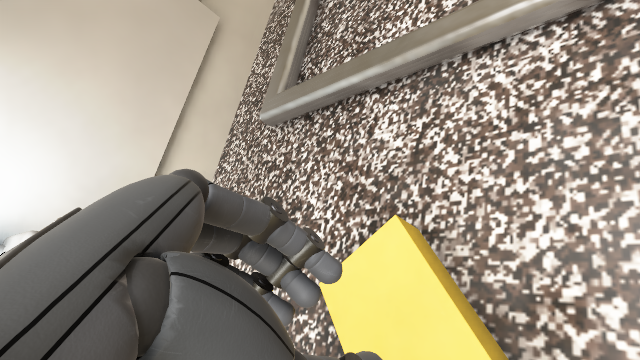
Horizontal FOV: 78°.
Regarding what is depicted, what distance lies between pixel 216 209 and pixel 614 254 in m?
0.23

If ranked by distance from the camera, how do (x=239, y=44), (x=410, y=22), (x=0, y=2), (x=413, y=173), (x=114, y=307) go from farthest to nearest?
(x=239, y=44), (x=0, y=2), (x=410, y=22), (x=413, y=173), (x=114, y=307)

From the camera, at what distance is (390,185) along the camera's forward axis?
1.237 ft

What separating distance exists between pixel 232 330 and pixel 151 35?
0.87 metres

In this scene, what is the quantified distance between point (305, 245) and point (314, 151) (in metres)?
0.34

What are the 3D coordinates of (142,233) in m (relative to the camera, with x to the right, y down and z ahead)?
(-0.037, 0.011, 0.082)

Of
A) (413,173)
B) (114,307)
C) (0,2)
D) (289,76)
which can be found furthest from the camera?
(0,2)

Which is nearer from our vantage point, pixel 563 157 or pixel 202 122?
pixel 563 157

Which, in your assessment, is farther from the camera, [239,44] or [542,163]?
[239,44]

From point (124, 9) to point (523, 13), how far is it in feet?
2.42

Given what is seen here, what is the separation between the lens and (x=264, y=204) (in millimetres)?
144

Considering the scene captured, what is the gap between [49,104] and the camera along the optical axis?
66.5 cm

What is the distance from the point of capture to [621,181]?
246 mm

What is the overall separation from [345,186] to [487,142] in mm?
151

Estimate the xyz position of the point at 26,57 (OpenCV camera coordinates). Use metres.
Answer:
(-0.481, -0.201, 0.651)

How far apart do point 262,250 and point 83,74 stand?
711 mm

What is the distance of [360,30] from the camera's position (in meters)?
0.54

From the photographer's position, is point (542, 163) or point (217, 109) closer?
point (542, 163)

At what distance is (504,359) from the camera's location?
0.24 metres

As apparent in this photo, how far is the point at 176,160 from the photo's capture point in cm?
83.1

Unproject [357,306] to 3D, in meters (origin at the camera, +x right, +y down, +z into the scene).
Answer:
(0.028, 0.095, 0.299)

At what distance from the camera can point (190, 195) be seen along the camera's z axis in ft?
0.34

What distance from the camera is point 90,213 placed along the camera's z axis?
8.2 centimetres
